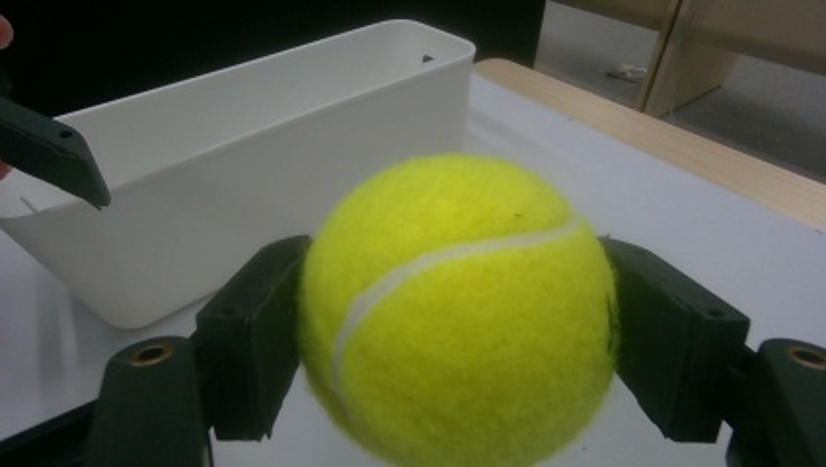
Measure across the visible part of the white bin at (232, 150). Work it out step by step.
Actual size ~ 27.7 cm
Edges: (34, 256), (464, 41)
Size in the image = sqrt((464 - 34)**2 + (256 - 41)**2) = 481 px
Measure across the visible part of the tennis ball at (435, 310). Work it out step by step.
Actual size ~ 5.8 cm
Edges: (300, 310), (610, 310)
Size in the image = 610 - 300 = 310 px
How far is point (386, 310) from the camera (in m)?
0.068
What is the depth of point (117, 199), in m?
0.191
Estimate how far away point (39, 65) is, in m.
0.836
